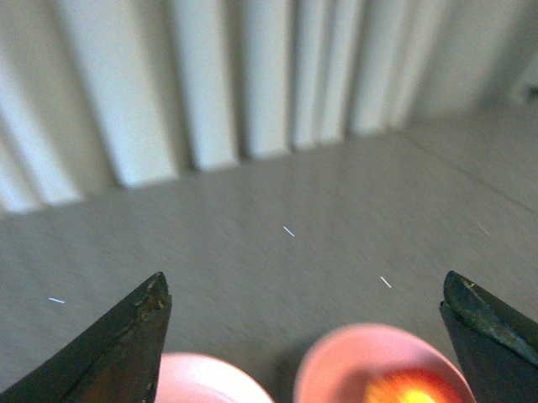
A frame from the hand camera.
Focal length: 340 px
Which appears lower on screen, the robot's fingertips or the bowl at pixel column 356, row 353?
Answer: the bowl at pixel column 356, row 353
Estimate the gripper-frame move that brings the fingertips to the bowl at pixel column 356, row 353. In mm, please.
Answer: right by 66, down by 184, forward by 108
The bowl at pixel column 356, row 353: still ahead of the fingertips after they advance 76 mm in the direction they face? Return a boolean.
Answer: true
